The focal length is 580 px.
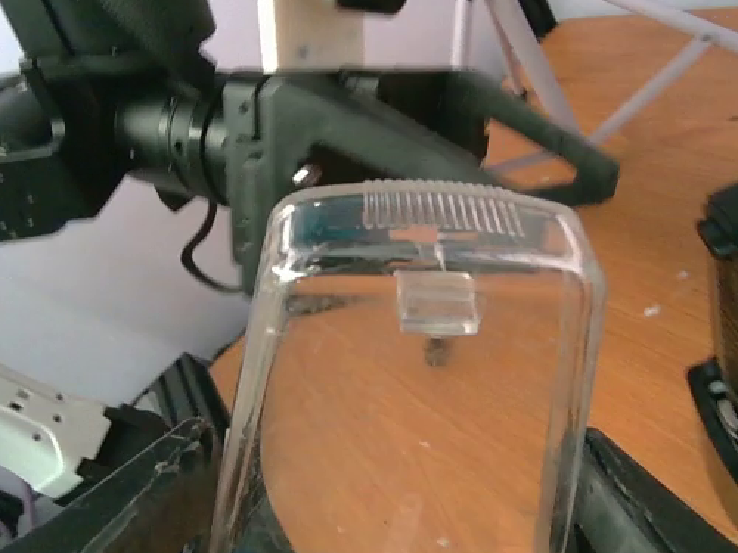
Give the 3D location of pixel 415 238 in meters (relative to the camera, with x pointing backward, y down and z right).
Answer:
(-0.074, -0.005, 0.006)

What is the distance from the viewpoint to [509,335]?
0.248 ft

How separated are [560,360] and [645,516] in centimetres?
2.1

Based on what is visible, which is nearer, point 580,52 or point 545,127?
point 545,127

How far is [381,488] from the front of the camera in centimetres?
8.1

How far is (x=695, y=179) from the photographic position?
0.482 m

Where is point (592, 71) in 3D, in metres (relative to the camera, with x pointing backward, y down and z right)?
(-0.684, -0.250, 0.273)

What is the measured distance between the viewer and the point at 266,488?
0.267 ft

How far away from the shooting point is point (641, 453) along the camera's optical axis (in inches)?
14.37

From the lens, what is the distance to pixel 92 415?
460 mm

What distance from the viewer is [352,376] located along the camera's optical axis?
77mm

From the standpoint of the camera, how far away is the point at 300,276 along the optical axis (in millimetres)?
73

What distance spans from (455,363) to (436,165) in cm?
7.9

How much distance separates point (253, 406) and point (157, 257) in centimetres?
72.4

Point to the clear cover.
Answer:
(414,401)

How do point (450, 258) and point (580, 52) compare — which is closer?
point (450, 258)

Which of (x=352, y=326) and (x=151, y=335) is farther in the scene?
(x=151, y=335)
